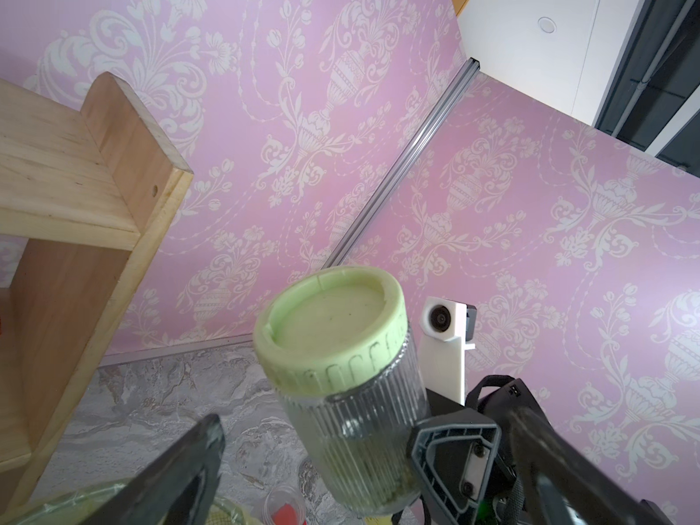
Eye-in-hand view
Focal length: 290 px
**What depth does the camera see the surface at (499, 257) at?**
Maybe 28.3 inches.

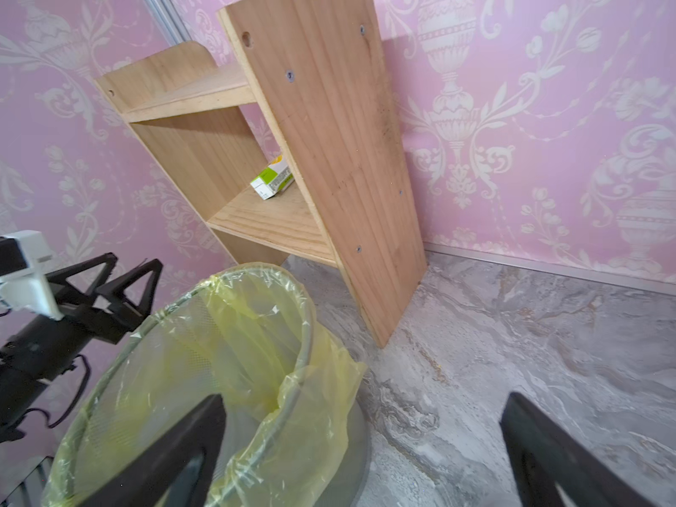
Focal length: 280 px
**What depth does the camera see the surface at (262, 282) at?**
Maybe 13.3 inches.

